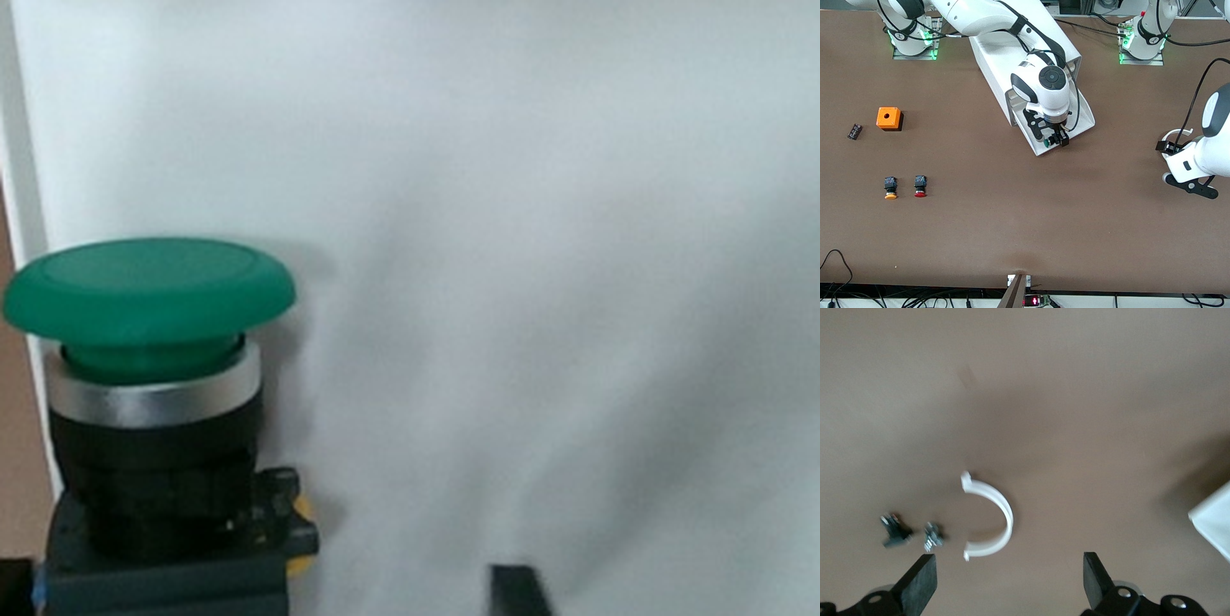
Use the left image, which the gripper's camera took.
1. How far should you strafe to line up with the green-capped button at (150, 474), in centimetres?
1.4 centimetres left
